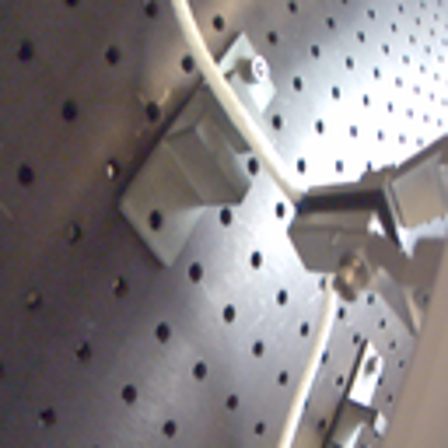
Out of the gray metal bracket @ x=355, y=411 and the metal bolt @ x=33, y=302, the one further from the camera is the gray metal bracket.
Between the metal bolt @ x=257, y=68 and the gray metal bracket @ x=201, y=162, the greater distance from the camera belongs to the metal bolt.
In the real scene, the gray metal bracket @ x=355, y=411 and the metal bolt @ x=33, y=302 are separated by 20.3 cm, point to point.
